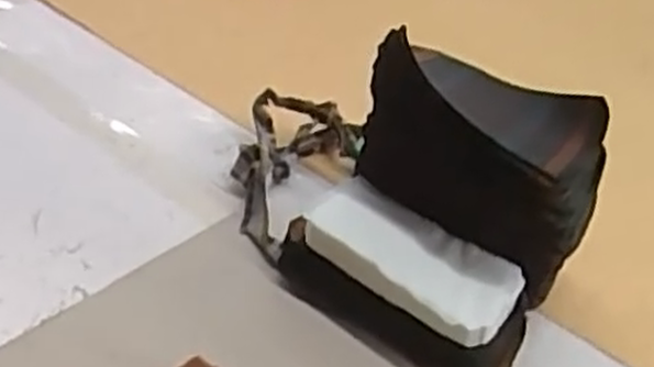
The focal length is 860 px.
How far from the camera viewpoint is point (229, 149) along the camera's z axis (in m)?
0.75

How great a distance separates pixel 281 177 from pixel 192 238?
10.9 cm

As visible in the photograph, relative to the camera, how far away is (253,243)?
0.66m

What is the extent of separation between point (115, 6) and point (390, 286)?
2.260 feet

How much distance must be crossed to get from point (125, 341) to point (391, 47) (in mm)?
278

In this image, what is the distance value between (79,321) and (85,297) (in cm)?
2.4

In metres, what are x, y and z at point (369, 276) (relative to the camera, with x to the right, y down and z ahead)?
(0.029, 0.064, 0.596)

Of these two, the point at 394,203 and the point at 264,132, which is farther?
the point at 264,132

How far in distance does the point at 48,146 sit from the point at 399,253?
0.34 metres

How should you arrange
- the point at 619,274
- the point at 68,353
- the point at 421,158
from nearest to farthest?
the point at 68,353
the point at 421,158
the point at 619,274

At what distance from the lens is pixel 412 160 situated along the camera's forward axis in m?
0.62

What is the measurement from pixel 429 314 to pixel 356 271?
58mm

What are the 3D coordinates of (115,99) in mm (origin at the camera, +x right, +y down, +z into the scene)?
(-203, -81, 820)

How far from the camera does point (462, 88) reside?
0.63 metres

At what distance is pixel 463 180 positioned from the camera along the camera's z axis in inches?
23.62

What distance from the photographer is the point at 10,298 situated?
57.9 centimetres

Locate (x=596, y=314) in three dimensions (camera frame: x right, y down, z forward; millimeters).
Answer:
(200, 98, 655)

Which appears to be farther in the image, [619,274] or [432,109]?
[619,274]

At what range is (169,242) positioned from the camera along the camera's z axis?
651 millimetres

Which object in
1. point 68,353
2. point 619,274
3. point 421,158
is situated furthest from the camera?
point 619,274

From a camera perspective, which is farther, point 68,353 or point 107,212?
point 107,212

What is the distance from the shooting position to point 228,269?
2.102 feet

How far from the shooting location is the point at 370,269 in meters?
0.59
